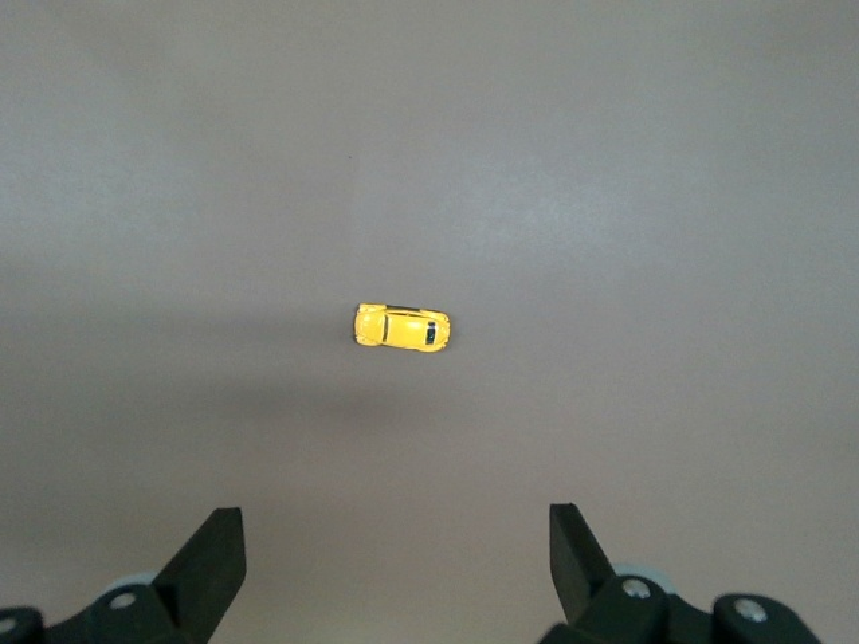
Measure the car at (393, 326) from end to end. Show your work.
True size ≈ 10.3 cm
Edge pixels: (355, 323), (449, 332)
Size in the image = sqrt((449 - 355)^2 + (332 - 323)^2) = 94 px
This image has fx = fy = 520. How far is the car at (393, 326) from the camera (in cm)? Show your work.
Distance = focal length * true size / size in the image = 520 * 10.3 / 94 = 57.0 cm
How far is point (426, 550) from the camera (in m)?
0.634
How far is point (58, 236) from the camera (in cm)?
59.6
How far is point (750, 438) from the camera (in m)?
0.601
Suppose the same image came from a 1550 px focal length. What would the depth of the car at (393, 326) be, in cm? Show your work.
Distance = focal length * true size / size in the image = 1550 * 10.3 / 94 = 169.8 cm
